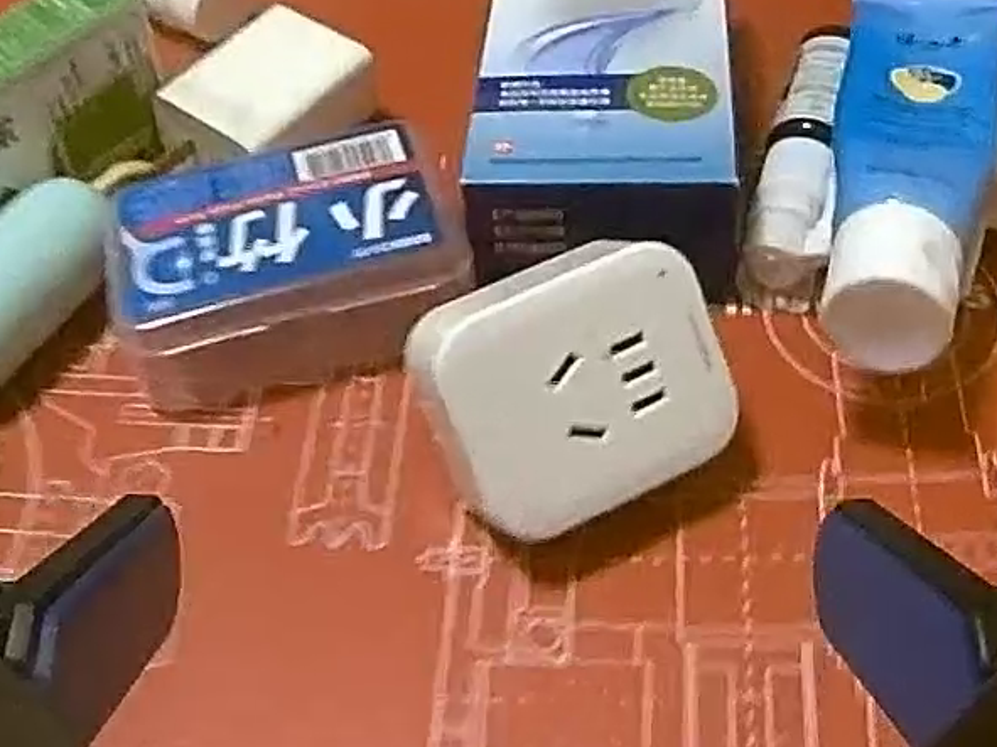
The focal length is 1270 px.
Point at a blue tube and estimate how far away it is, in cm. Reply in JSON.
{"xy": [915, 149], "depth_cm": 28.0}
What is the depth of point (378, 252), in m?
0.290
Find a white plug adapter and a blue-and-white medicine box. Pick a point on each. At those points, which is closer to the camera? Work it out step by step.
White plug adapter: at (586, 385), depth ≈ 24.8 cm
Blue-and-white medicine box: at (611, 81), depth ≈ 31.3 cm
Compare the depths: 24.8 < 31.3
Closer to the camera: white plug adapter
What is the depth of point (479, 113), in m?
0.309
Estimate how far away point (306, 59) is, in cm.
35.5
